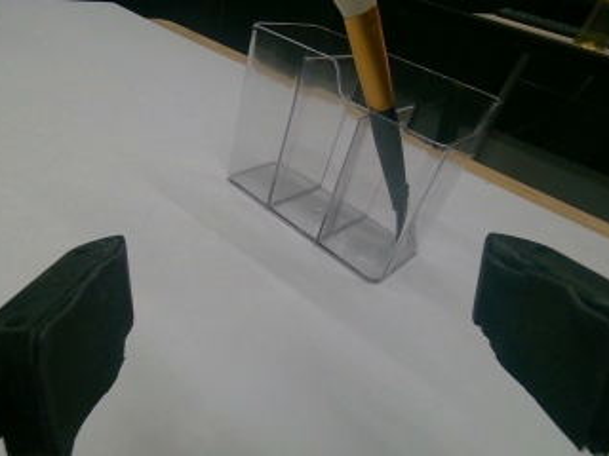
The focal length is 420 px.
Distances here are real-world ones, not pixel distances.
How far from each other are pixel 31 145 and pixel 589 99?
1.76 m

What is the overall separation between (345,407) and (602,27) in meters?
1.28

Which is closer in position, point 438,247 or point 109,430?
point 109,430

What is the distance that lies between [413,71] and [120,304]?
0.21 m

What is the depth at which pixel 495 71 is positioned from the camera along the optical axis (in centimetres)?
156.7

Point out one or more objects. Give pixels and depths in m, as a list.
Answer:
- holder [341,158]: 0.219 m

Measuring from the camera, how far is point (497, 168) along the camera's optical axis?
166.1 cm

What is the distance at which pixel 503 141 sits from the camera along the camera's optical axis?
161.8 cm

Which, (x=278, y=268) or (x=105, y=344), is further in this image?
(x=278, y=268)

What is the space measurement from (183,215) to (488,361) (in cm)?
18.0

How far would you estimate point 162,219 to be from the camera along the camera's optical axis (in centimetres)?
23.2

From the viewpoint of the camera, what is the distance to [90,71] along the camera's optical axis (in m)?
0.38

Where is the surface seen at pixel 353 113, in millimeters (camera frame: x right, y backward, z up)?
(23, -206, 57)

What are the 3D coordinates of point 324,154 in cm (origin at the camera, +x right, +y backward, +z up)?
(1.0, -22.5, 3.9)

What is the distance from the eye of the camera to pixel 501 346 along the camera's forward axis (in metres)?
0.09

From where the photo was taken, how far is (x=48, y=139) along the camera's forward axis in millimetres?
265

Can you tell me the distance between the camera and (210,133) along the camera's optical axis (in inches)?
13.24

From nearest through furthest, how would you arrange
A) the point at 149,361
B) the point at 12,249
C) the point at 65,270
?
the point at 65,270 < the point at 149,361 < the point at 12,249
